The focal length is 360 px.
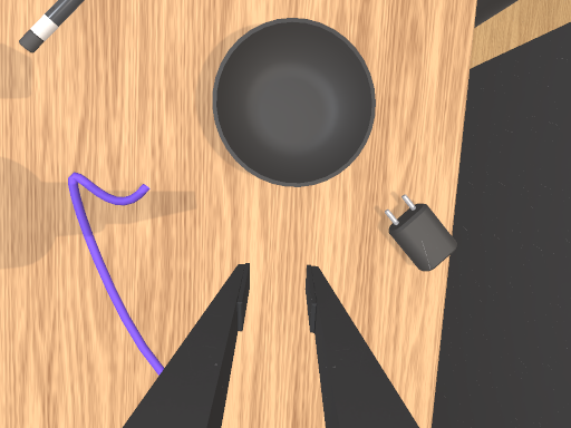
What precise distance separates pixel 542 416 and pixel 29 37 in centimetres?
89.4

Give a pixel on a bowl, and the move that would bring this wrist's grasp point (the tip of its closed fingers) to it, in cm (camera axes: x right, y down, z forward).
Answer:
(293, 101), offset (1.0, -11.9, 12.4)

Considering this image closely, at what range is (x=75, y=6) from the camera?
0.872 ft

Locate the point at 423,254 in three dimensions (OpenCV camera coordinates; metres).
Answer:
(0.113, 0.033, 0.300)

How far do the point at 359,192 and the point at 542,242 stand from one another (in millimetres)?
545

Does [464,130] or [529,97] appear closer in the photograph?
[529,97]

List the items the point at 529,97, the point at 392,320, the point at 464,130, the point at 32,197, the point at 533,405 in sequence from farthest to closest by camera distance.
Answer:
the point at 464,130
the point at 529,97
the point at 533,405
the point at 392,320
the point at 32,197

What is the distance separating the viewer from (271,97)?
291 mm

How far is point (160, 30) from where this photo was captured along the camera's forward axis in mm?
280

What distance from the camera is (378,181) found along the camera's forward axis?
31.2 cm

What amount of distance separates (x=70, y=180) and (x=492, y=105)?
2.821 ft

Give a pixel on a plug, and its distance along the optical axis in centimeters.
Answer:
[422,235], 29.7 centimeters

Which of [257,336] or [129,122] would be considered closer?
[129,122]

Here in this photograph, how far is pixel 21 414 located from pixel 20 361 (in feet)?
0.150

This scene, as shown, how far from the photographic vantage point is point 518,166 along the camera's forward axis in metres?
0.735

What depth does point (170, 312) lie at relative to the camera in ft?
1.001

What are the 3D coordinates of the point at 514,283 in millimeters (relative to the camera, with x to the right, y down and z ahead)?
(459, 140, 730)

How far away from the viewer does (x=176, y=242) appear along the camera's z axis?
0.982ft

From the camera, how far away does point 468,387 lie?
0.858 meters
